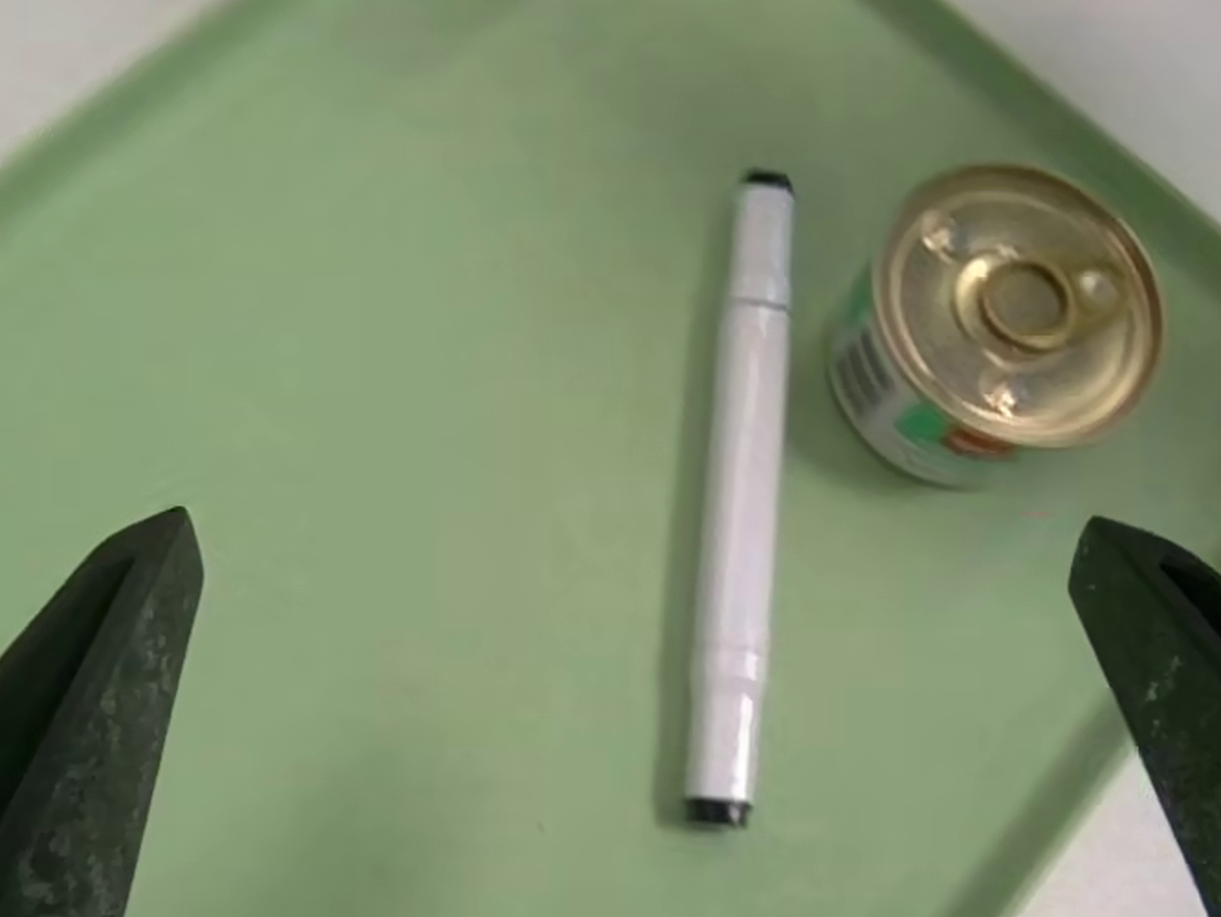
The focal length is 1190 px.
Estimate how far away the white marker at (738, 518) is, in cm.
27.4
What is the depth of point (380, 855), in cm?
24.1
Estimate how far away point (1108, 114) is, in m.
0.313
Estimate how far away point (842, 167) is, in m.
0.298
